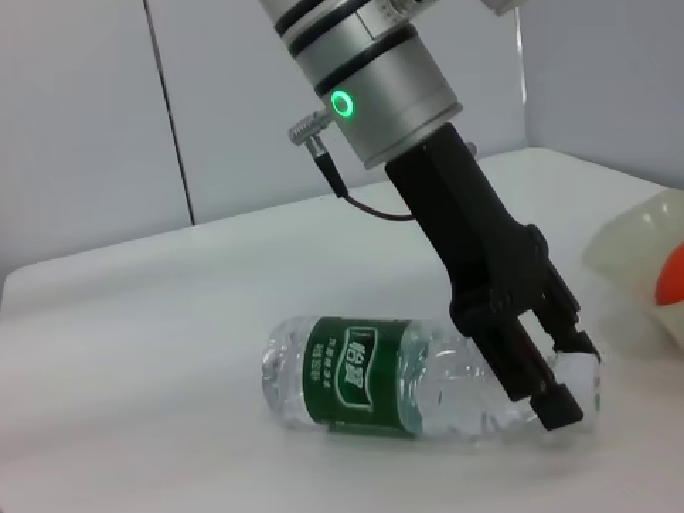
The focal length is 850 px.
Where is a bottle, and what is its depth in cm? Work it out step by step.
Location: (414, 379)
Edges: (427, 435), (434, 322)
Size in the image = sqrt((434 - 427)^2 + (435 - 322)^2) = 113 px
Real size: about 5.8 cm
Depth = focal length * real size / size in the image = 850 * 5.8 / 113 = 43.6 cm
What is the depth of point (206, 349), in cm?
61.6
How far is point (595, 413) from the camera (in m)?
0.450
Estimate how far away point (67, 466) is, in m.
0.493
